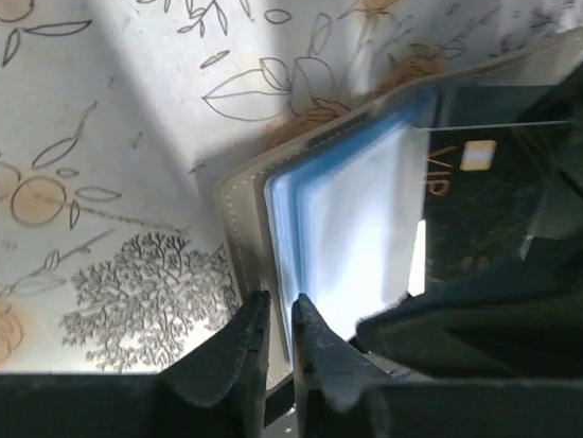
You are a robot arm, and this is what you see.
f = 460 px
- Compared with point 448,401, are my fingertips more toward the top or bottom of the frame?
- The fingertips are nearer the top of the frame than point 448,401.
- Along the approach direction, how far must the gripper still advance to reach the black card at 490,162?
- 4 cm ahead.
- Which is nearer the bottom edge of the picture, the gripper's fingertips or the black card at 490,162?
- The gripper's fingertips are closer to the bottom edge than the black card at 490,162.
